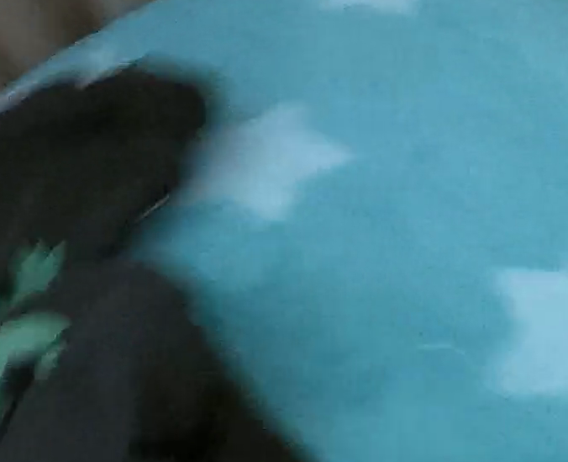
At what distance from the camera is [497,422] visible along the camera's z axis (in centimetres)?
12.3

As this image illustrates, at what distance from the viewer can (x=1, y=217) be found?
0.180 m

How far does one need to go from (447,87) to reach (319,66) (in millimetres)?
55

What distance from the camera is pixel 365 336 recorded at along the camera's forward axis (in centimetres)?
14.7

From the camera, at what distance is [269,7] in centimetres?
25.5

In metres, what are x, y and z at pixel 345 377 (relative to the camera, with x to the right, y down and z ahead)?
(0.018, 0.039, 0.141)

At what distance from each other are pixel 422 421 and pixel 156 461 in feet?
0.235

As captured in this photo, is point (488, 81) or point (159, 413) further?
point (488, 81)

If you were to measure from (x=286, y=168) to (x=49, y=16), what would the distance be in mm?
192

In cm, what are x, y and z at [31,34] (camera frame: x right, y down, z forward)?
(-13.9, -12.9, 27.6)

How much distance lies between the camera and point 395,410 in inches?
5.19

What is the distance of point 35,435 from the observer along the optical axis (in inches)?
5.12

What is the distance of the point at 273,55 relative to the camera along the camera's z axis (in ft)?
0.756

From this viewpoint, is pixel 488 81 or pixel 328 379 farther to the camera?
pixel 488 81

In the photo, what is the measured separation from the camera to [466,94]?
19.1 cm

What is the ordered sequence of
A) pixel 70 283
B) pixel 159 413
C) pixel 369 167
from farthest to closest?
1. pixel 369 167
2. pixel 70 283
3. pixel 159 413

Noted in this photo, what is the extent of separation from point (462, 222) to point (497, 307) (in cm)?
3.0

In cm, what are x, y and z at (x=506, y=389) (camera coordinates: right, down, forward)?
(6.2, 3.7, 12.7)

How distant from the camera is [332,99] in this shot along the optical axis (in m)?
0.205

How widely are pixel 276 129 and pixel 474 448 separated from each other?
0.441 feet

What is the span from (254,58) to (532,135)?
12.4 centimetres

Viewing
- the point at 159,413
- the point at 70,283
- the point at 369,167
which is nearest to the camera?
the point at 159,413
